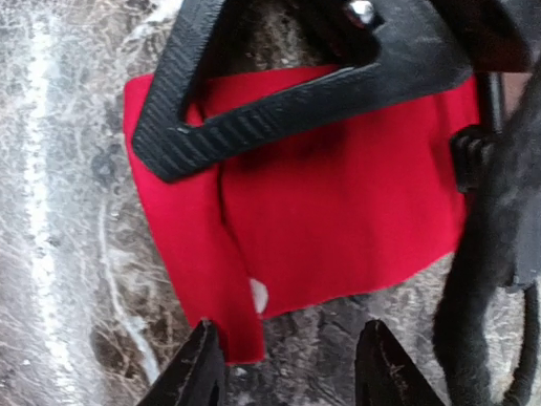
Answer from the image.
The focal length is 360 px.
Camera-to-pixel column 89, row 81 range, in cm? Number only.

10

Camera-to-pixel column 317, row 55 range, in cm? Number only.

12

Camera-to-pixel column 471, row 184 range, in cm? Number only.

10

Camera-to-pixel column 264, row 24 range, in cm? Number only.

12

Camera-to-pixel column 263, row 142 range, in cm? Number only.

8

